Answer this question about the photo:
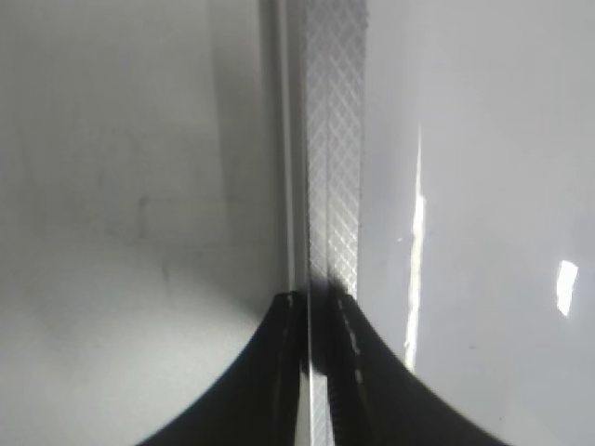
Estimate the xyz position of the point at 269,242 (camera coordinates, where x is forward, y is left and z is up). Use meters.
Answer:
(0.115, 0.007, -0.009)

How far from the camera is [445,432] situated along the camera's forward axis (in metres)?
0.06

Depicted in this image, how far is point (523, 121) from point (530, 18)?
26 millimetres

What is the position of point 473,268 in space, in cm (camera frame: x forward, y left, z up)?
(13.8, -5.3, -1.8)

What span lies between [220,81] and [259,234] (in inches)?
1.48

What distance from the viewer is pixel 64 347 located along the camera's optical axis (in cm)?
10.9

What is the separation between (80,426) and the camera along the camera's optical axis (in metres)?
0.12

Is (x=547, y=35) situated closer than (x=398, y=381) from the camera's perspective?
No

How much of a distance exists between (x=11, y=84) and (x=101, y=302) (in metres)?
0.05

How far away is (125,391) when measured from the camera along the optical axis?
11.7 centimetres

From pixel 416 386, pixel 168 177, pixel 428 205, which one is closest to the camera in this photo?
pixel 416 386

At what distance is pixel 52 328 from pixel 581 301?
0.16 m

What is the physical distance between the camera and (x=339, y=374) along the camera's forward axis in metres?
0.10

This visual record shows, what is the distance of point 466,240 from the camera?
13.4cm

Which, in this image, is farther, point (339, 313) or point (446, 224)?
point (446, 224)

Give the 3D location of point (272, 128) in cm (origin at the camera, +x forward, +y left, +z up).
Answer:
(10.6, 0.6, 1.8)

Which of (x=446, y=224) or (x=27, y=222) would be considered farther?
(x=446, y=224)

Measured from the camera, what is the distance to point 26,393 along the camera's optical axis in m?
0.11

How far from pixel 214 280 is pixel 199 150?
0.109 ft

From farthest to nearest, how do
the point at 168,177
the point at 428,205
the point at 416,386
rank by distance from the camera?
1. the point at 428,205
2. the point at 168,177
3. the point at 416,386

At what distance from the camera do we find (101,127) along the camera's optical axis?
94mm

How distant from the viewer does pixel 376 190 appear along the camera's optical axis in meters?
0.12
